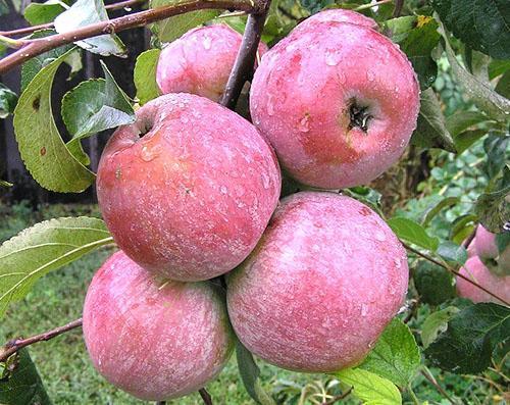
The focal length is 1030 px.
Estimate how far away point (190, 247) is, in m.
0.386
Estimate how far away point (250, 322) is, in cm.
40.8
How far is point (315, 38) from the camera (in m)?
0.407
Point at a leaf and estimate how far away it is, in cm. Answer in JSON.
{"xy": [46, 138], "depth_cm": 41.4}
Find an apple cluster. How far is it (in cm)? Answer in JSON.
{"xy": [240, 211], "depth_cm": 38.9}
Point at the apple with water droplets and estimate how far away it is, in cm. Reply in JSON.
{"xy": [187, 187], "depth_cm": 38.1}
